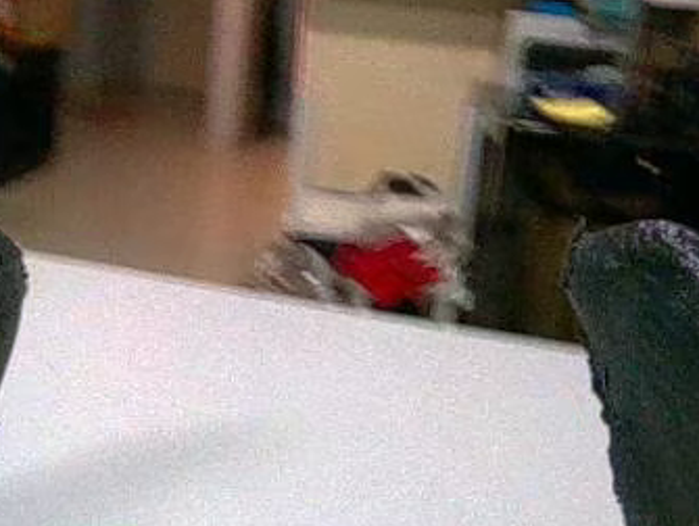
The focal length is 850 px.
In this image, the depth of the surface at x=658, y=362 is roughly 3.4 inches.
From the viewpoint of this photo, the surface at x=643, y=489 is 3.6 inches away.
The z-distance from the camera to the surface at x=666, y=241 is 3.5 inches.
